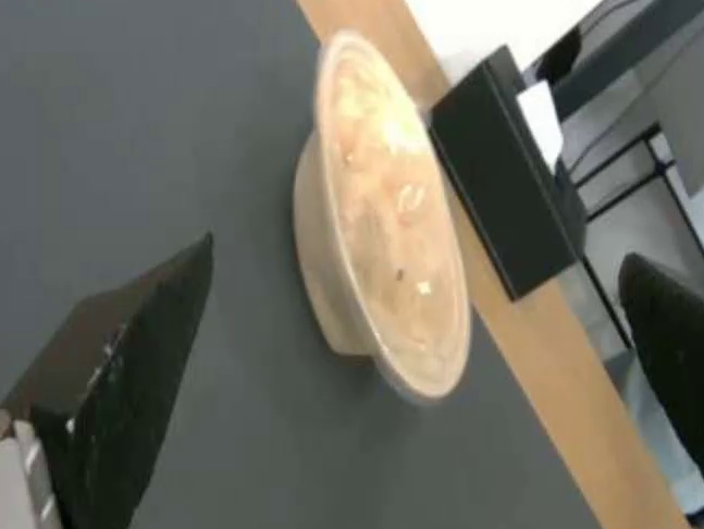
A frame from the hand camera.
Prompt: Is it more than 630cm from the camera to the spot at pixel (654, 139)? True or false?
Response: false

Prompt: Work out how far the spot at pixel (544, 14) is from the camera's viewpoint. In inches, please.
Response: Approximately 26.3in.

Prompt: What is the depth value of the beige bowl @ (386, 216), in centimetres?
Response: 41.1cm or so.

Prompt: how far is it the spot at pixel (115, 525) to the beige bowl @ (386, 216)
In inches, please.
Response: About 13.1in.

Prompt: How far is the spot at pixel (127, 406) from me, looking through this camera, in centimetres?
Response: 9.3cm.

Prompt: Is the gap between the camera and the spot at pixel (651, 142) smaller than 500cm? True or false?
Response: true

